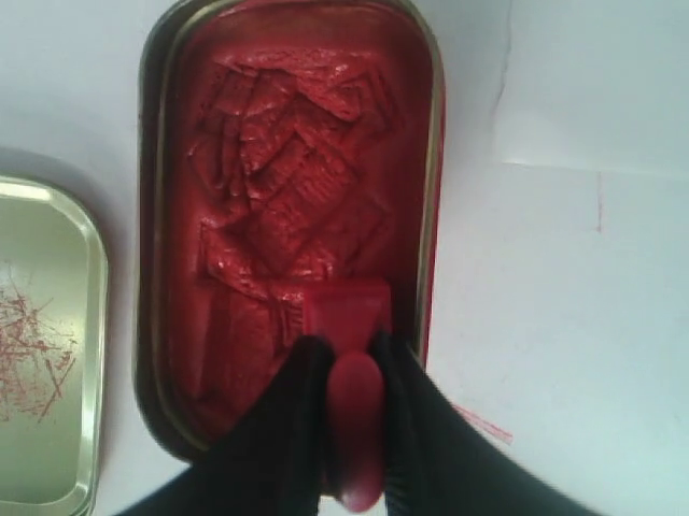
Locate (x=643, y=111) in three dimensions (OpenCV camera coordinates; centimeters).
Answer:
(9.5, -3.9, 17.0)

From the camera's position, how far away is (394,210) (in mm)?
163

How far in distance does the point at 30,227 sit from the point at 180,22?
83mm

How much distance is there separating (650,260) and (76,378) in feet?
0.652

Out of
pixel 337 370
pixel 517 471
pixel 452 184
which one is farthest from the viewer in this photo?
pixel 452 184

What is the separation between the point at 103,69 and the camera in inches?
6.52

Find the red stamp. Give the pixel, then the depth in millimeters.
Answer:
(347, 314), 116 millimeters

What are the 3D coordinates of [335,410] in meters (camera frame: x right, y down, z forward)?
(-0.001, 0.032, 0.097)

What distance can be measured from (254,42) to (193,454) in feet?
0.393

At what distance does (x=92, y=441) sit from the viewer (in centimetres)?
18.9

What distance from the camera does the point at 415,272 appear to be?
16.5 cm

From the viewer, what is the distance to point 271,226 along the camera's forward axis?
0.165m

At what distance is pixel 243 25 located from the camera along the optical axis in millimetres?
150

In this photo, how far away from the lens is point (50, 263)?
175 millimetres

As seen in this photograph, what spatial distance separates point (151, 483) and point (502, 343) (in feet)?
0.448

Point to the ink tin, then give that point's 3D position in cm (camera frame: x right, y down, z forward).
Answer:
[436,161], at (2.8, -2.2, 16.0)

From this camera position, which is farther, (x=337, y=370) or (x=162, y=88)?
(x=162, y=88)

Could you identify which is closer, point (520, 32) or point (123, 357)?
point (520, 32)

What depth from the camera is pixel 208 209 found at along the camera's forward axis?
162 millimetres
